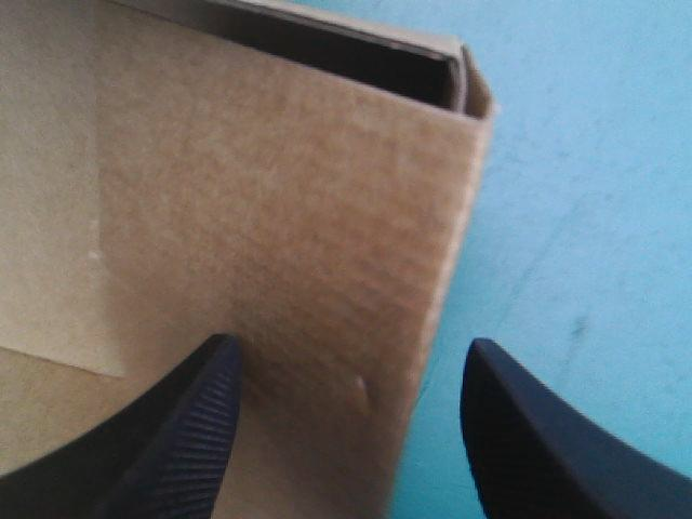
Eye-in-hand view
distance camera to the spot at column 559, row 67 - 23.0 cm
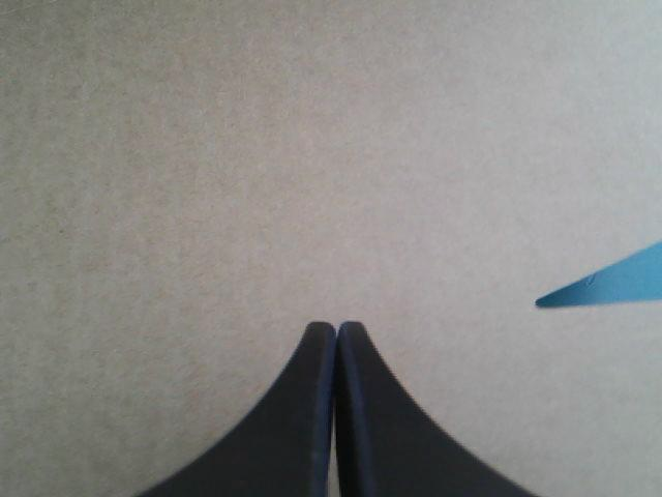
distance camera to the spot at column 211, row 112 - 26.8 cm
